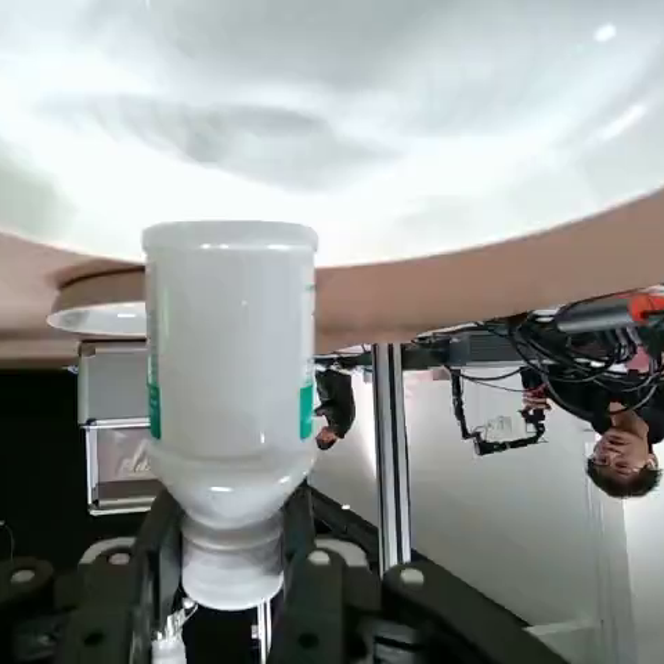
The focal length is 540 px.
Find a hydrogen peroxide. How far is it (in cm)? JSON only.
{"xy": [230, 386], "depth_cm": 12.4}
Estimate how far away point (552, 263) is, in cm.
34.3
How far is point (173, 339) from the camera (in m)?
0.127
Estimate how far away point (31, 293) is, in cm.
37.5
